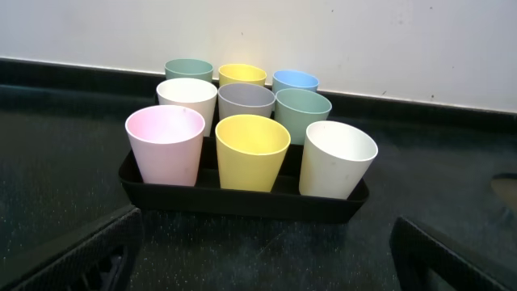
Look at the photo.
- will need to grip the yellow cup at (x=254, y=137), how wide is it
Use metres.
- Roughly 0.067 m.
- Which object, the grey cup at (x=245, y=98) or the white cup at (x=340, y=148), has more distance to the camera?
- The grey cup is the farther one.
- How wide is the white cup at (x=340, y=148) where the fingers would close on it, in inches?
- 2.6 in wide.
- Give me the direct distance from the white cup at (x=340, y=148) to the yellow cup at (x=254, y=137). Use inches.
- Roughly 4.1 in in a straight line.
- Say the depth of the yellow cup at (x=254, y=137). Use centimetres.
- It's roughly 30.8 cm from the lens.
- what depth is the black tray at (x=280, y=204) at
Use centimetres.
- Estimated at 27.8 cm.
